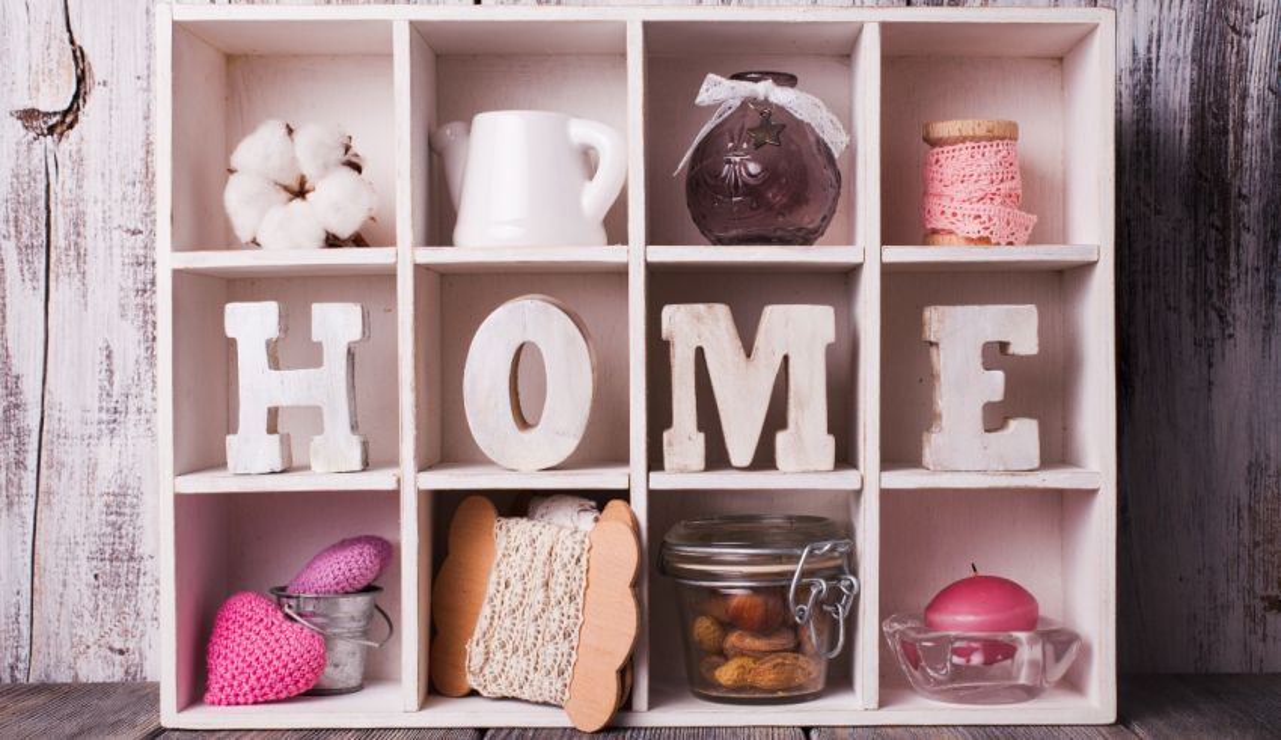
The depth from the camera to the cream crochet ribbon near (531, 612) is 0.805 m.
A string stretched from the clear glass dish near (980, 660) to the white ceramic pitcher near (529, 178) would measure 0.286 m.
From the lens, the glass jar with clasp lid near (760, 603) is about 0.798 m away.
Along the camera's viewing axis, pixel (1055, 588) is 0.878 m out.
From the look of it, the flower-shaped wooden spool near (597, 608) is 0.795 m from the camera.
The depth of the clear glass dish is 0.805 m.
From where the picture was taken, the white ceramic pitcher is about 0.814 m away.
